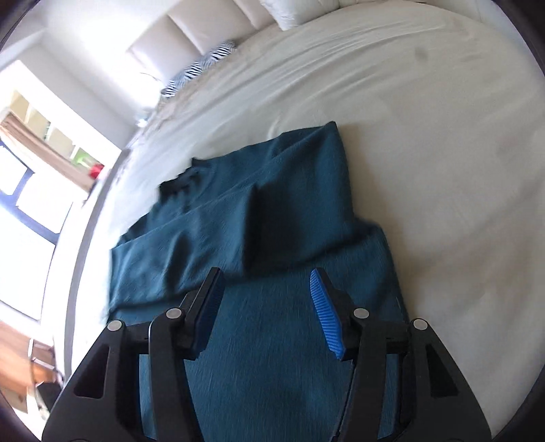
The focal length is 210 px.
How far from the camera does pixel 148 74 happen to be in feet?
4.47

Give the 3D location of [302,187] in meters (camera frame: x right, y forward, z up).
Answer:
(0.037, 0.222, 0.034)

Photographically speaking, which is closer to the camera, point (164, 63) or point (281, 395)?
point (281, 395)

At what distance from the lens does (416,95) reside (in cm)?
19.8

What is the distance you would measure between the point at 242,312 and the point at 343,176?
16.6 cm

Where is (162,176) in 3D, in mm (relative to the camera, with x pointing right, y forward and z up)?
(-259, 470, 104)

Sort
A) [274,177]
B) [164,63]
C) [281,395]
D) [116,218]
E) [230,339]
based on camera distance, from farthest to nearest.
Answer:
[164,63] > [116,218] > [274,177] > [230,339] > [281,395]

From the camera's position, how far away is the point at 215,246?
247 millimetres

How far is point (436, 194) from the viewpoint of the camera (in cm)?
14.6

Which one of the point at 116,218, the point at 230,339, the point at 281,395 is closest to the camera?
the point at 281,395

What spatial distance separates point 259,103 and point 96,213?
5.694 ft

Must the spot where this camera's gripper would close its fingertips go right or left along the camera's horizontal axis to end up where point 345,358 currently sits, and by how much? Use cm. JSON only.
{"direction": "right", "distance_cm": 2.9}

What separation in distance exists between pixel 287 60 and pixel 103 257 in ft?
2.51

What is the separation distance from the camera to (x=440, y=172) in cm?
15.0

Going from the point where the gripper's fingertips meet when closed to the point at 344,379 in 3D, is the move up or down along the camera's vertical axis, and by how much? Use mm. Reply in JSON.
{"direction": "down", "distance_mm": 82}

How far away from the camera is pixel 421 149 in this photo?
17.1 cm

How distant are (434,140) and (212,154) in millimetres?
361

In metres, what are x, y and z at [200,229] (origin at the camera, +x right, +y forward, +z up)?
(-0.091, 0.279, -0.014)

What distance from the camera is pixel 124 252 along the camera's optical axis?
376mm

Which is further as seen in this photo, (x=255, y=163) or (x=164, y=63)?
(x=164, y=63)

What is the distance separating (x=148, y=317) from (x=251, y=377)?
0.20m

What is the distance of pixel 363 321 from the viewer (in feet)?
0.23

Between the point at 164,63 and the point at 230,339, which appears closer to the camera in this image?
the point at 230,339

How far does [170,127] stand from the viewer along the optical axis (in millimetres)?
694

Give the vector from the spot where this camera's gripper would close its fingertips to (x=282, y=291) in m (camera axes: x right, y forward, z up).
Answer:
(0.012, 0.049, -0.027)

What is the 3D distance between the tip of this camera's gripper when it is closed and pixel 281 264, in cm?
6.5

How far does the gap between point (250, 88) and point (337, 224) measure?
458 mm
